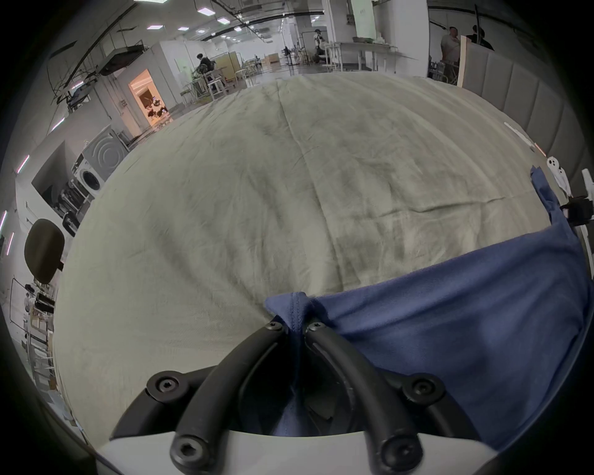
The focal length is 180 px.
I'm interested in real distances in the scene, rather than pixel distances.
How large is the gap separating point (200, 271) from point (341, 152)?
173mm

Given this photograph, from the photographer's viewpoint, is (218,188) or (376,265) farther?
(218,188)

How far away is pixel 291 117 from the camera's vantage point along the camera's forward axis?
0.784ft

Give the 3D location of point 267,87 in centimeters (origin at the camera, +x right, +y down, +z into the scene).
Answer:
(-10.2, -51.0, 45.0)

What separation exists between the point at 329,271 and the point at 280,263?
0.033m

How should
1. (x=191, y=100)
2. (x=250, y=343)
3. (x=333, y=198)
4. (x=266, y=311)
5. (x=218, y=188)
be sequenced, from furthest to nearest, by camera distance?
(x=191, y=100), (x=218, y=188), (x=333, y=198), (x=266, y=311), (x=250, y=343)

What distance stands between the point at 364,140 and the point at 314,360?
8.45 inches

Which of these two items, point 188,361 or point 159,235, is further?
point 159,235

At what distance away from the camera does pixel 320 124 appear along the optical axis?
210 mm

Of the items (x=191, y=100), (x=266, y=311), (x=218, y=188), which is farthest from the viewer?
(x=191, y=100)

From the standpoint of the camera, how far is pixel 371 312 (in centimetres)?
9.2

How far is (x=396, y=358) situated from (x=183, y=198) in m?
0.244

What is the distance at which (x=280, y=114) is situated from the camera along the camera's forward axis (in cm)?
25.7

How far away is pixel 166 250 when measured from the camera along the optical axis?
140mm

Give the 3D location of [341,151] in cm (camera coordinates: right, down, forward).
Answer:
(4.6, -9.2, 16.9)

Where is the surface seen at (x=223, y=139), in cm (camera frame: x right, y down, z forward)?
(-12.0, -15.9, 24.1)

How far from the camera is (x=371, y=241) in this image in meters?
0.112

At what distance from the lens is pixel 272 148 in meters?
0.193

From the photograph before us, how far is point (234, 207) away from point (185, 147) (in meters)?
0.259

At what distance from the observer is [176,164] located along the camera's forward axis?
23.8 cm

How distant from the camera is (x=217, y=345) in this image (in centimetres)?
9.1

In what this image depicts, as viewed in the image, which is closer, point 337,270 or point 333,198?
point 337,270

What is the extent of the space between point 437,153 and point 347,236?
0.171 meters
